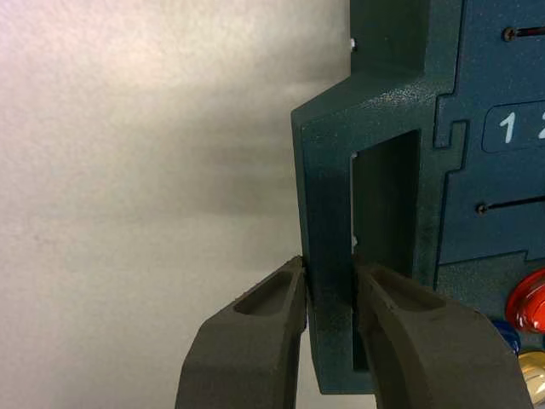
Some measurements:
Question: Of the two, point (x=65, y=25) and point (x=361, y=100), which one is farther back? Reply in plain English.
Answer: point (x=65, y=25)

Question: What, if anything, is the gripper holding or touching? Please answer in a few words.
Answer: A dark green plastic handle

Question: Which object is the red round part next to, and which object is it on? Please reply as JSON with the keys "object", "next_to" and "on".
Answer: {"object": "red round part", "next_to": "blue round part", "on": "dark green and blue plastic board"}

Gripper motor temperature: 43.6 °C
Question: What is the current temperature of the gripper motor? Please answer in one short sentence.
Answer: The gripper motor temperature is 43.6 °C.

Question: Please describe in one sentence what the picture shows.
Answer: Two dark gripper fingers are positioned around the handle of a dark green and blue plastic case or board, which has printed numbers and coloured round parts and rests on a pale, shiny surface.

